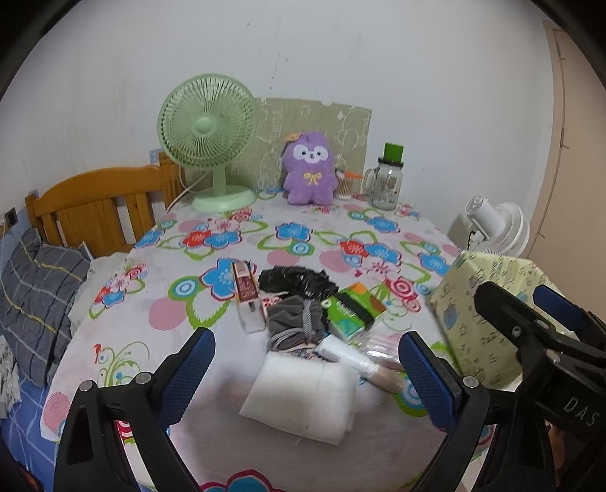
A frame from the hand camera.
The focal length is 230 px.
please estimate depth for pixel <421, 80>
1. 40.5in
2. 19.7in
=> 2. 19.7in
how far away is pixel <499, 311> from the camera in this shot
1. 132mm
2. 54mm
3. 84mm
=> 3. 84mm
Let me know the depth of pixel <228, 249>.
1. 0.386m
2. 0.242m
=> 1. 0.386m
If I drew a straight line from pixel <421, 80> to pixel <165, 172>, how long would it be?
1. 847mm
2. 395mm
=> 1. 847mm
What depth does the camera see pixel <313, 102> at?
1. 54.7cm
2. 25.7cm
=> 1. 54.7cm
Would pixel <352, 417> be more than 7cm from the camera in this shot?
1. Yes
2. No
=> 1. Yes
